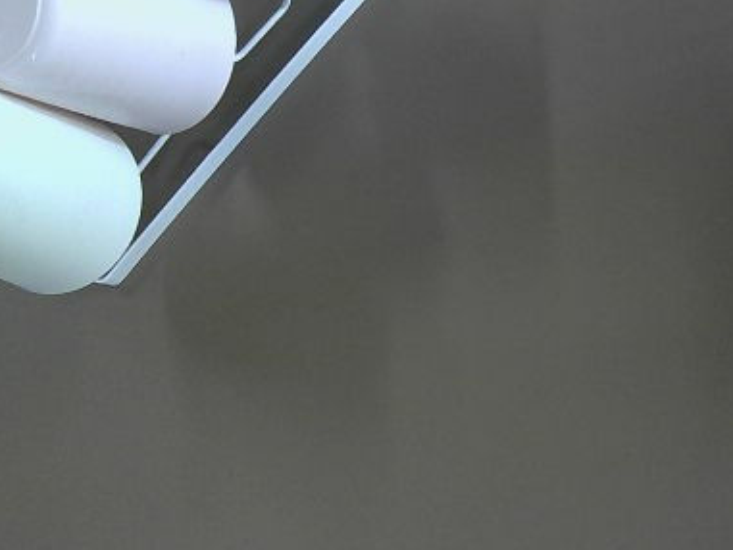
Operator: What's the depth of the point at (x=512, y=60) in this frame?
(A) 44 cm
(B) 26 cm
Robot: A
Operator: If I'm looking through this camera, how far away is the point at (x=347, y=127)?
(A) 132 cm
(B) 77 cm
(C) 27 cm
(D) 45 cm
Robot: D
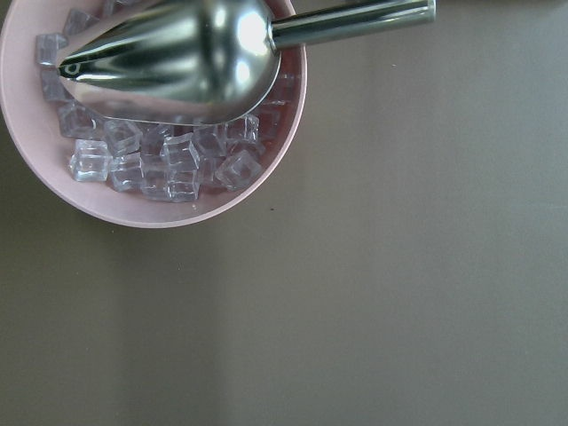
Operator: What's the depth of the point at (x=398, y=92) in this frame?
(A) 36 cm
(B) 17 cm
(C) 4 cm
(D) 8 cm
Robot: A
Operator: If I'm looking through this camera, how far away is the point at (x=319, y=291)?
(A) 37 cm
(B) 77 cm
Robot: A
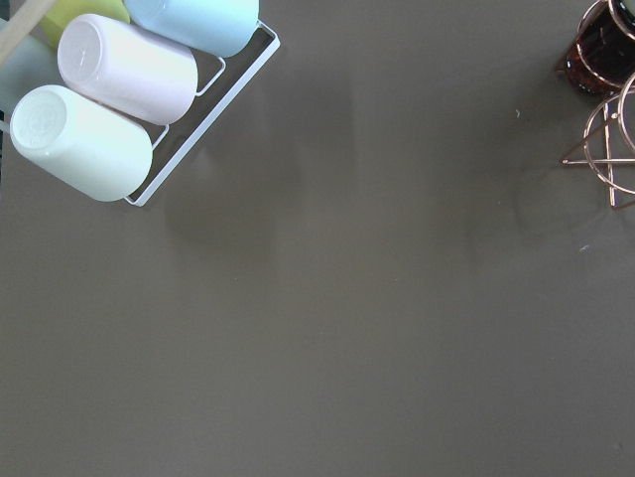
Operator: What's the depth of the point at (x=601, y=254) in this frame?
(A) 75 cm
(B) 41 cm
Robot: B
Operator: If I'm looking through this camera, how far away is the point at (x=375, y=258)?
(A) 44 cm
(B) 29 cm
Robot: A
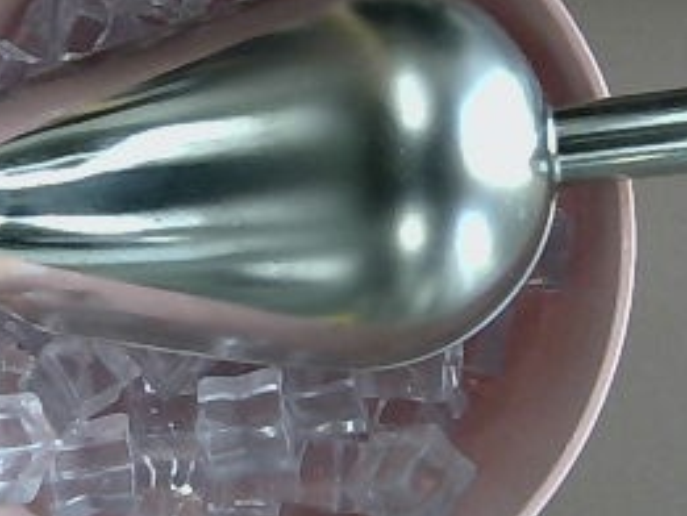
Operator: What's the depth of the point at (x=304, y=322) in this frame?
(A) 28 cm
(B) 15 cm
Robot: A
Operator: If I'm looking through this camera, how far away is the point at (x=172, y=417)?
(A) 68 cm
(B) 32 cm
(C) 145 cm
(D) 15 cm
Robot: B
